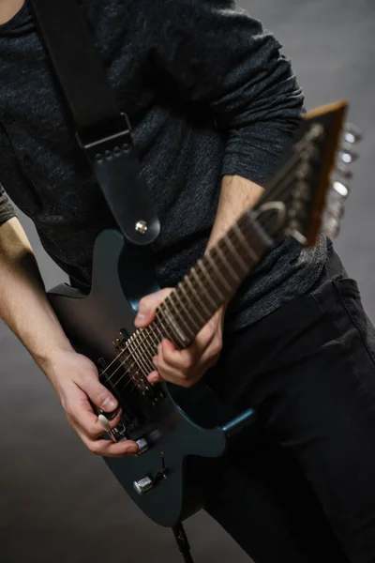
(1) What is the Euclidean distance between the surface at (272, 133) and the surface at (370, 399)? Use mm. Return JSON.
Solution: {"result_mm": 351}
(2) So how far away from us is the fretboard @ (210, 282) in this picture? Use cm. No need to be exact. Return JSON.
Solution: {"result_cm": 138}
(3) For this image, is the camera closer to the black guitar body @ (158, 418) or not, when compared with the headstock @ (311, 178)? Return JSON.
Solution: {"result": false}
